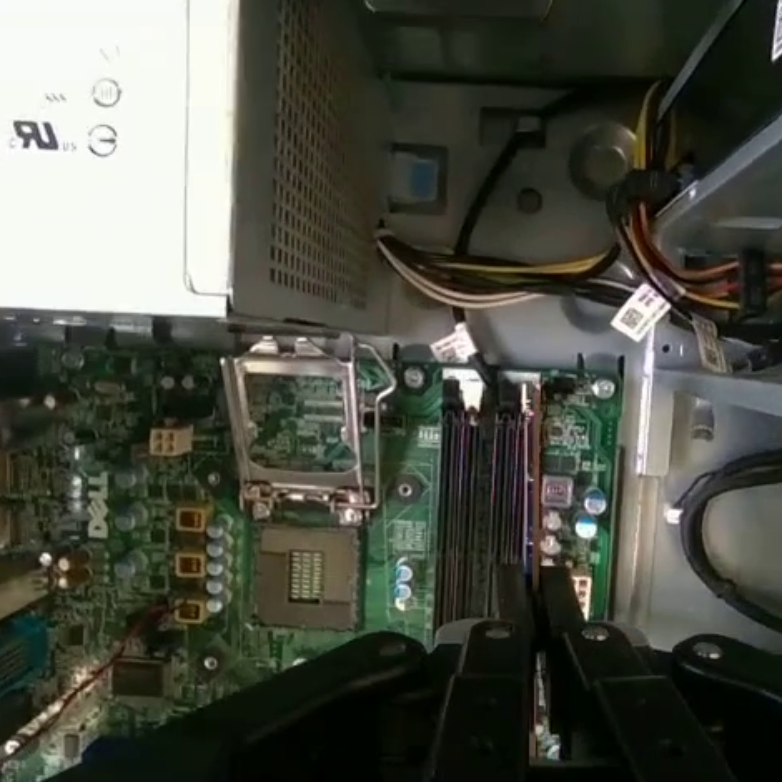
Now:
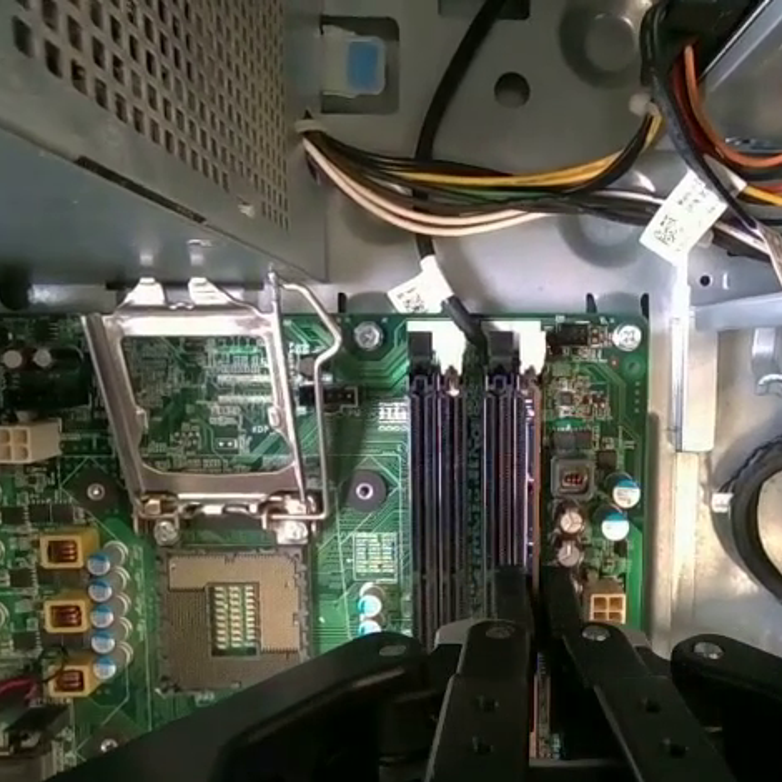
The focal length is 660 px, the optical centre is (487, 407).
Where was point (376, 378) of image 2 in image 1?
[418, 409]
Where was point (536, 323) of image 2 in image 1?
[537, 375]
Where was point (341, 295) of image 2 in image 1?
[396, 345]
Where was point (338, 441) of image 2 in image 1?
[388, 453]
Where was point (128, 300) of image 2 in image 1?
[254, 349]
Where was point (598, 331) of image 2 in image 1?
[583, 383]
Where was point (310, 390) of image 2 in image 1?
[371, 415]
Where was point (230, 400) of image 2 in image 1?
[312, 418]
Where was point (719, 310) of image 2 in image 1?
[670, 377]
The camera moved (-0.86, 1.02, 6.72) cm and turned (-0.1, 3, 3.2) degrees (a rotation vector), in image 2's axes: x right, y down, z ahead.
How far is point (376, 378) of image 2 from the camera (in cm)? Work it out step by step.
In image 1: (418, 409)
Lens distortion: small
With the camera's turn undone = (418, 409) rotated by (0.1, -3, -3.2) degrees = (383, 413)
Shift in y = 413 - 378 = 35 px
Pixels from centre = 413 - 407 = 6 px
Depth = (focal length × move down - pixels from centre × move ahead) / shift = (660 × 1.02 - 6 × 6.72) / 35 = (673.2 - 40.32) / 35 = 632.88 / 35 = 18.1 cm
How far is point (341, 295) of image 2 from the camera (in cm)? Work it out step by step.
In image 1: (396, 345)
Lens distortion: small
With the camera's turn undone = (396, 345) rotated by (0.1, -3, -3.2) degrees = (357, 349)
Shift in y = 349 - 295 = 54 px
Pixels from centre = 349 - 407 = -58 px
Depth = (focal length × move down - pixels from centre × move ahead) / shift = (660 × 1.02 - (-58) × 6.72) / 54 = (673.2 - (-389.76)) / 54 = 1062.96 / 54 = 19.7 cm
